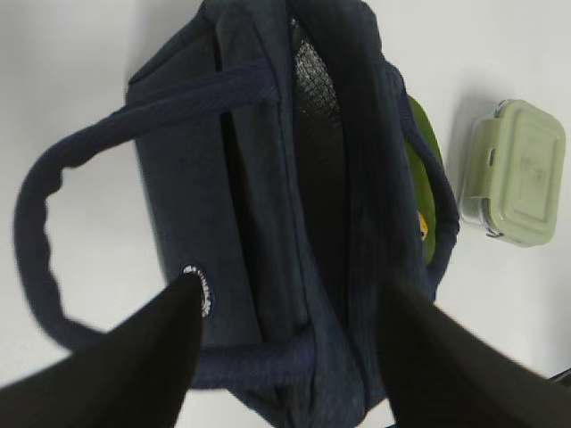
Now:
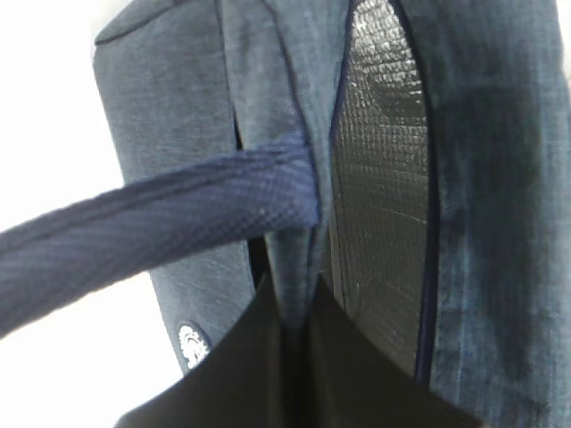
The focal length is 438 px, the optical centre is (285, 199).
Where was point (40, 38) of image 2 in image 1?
[86, 69]
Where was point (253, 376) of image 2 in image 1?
on the gripper
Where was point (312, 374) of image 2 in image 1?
on the gripper
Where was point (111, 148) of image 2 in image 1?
[132, 150]
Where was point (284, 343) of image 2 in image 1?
on the gripper
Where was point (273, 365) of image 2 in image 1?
on the gripper
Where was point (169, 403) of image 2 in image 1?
on the gripper
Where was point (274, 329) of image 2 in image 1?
on the gripper
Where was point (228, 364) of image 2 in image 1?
on the gripper
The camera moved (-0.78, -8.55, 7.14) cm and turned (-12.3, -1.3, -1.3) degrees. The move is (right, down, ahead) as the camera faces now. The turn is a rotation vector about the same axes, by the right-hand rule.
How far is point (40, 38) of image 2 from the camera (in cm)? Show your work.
Same point in image 1: (86, 69)
Lens distortion: small
With the camera's turn undone = (86, 69) rotated by (12.3, 1.3, 1.3) degrees = (84, -45)
Shift in y = -45 − 38 = -83 px
Pixels from centre = -45 − 199 = -244 px
Depth = (focal length × move down − pixels from centre × move ahead) / shift = (438 × (-8.55) − (-244) × 7.14) / (-83) = (-3744.9 − (-1742.16)) / (-83) = -2002.74 / (-83) = 24.1 cm
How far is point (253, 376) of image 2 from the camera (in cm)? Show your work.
Same point in image 1: it moves with the camera, so can't triangulate
Depth by eye ≈ 7.0 cm
